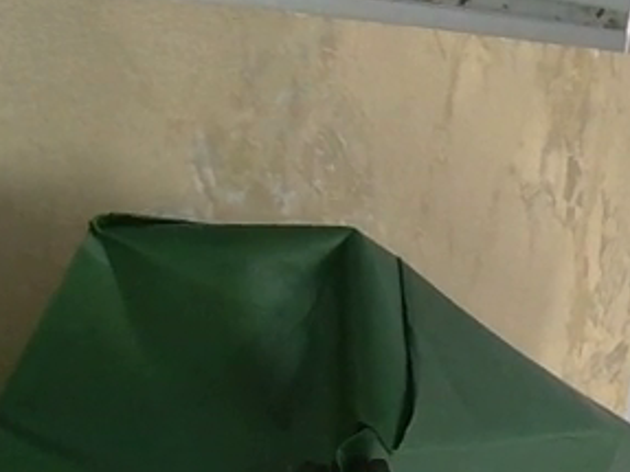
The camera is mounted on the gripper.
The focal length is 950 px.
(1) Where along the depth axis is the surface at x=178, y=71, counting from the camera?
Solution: 239mm
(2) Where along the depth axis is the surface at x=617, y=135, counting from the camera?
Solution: 419mm
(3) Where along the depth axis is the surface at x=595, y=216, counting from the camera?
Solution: 421mm
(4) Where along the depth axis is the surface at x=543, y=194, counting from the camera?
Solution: 382mm
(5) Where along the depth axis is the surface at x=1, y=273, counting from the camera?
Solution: 215mm
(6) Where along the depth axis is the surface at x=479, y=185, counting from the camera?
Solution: 346mm
